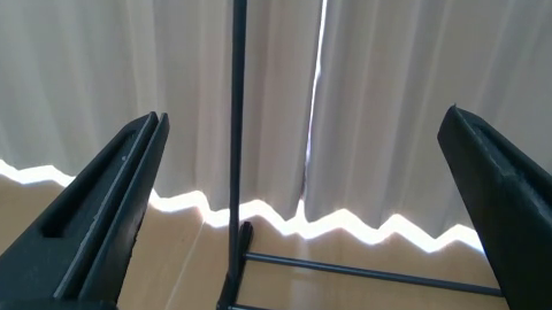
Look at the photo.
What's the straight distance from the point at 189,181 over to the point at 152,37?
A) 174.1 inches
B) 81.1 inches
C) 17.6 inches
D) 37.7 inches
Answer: C
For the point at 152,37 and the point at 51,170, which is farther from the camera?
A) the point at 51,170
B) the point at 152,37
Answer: A
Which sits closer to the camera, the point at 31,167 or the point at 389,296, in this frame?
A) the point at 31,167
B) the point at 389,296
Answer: B
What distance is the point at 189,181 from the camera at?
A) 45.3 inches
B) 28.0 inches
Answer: A
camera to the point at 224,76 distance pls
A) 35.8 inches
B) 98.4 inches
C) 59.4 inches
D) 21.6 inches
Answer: A
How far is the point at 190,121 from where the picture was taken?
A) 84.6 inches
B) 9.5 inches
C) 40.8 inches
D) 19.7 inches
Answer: C
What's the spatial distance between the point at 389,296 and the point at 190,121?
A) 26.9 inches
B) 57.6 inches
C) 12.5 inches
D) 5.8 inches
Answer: A
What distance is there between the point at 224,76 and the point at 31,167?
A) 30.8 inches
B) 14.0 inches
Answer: A
